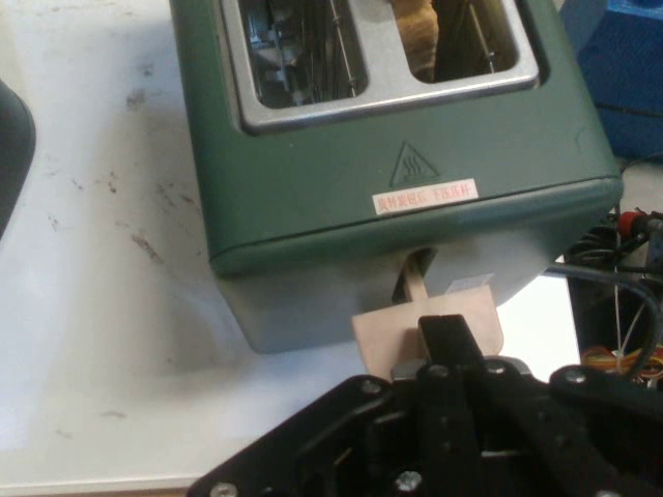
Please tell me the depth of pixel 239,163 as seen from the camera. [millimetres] 183 mm
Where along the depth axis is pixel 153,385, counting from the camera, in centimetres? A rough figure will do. 32 cm
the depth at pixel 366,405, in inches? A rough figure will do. 5 in
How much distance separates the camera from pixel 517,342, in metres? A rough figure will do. 0.33 m
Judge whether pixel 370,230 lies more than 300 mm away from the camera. no
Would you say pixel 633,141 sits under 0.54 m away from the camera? no
